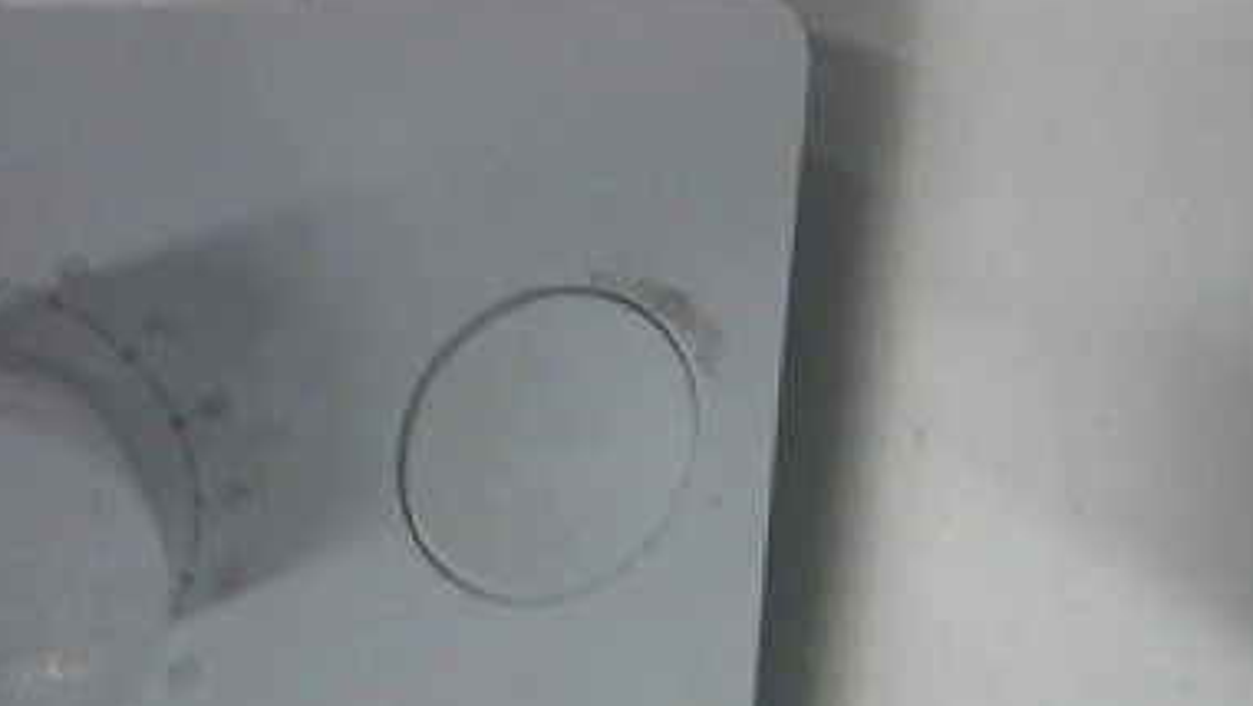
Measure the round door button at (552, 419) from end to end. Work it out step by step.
Actual span: about 3.7 cm
Opposite edges: (515, 606), (579, 286)
Span in pixels = sqrt((579 - 515)^2 + (606 - 286)^2) = 326 px
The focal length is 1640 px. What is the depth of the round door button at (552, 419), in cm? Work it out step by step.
Depth = focal length * actual span / span in pixels = 1640 * 3.7 / 326 = 18.6 cm
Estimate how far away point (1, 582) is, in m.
0.143
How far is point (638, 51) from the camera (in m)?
0.167
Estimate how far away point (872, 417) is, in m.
0.202
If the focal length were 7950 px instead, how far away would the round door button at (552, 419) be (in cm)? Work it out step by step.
Depth = focal length * actual span / span in pixels = 7950 * 3.7 / 326 = 90.2 cm
